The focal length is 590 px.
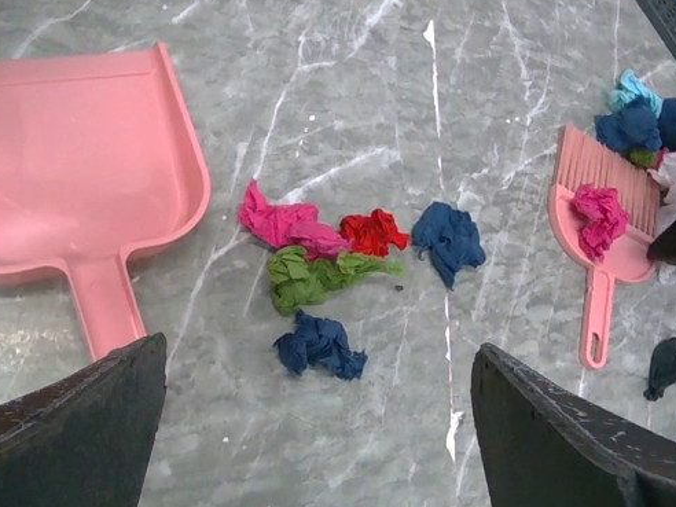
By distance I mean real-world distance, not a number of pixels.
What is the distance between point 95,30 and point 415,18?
236 millimetres

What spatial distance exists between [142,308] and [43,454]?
237 millimetres

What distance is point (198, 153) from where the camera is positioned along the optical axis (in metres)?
0.327

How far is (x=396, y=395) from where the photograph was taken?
14.51 inches

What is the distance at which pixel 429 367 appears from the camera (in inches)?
15.14

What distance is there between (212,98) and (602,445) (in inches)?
13.03

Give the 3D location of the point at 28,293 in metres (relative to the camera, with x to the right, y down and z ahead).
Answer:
(-0.154, 0.020, 0.294)

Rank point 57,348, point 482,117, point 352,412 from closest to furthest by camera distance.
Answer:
point 57,348, point 352,412, point 482,117

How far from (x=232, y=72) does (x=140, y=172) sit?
3.67 inches

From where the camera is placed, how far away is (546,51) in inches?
20.48

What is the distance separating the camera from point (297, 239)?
33.2 centimetres

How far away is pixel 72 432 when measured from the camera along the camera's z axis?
0.096 m

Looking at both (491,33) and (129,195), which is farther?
(491,33)

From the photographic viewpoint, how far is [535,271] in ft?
1.467

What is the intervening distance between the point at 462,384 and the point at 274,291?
0.143 metres

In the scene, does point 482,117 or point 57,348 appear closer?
point 57,348

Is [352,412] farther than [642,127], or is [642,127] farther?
[642,127]

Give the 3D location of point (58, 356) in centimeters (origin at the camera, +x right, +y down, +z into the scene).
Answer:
(-13.9, 5.1, 29.2)

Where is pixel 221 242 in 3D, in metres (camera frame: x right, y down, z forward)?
(-0.067, -0.006, 0.346)

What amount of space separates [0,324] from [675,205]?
534 mm

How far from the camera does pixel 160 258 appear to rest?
32.7cm

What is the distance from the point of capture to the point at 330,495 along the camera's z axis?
333 millimetres

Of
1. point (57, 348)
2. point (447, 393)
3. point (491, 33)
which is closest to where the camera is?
point (57, 348)
